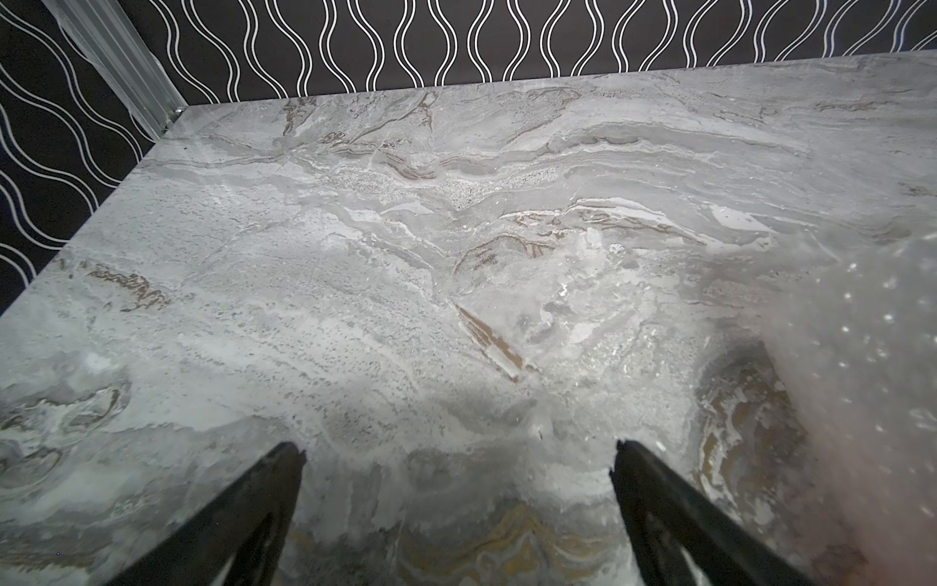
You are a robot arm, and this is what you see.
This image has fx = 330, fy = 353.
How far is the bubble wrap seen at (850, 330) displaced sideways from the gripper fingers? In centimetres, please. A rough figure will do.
20 centimetres to the right
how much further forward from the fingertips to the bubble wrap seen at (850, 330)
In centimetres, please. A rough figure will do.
8 centimetres
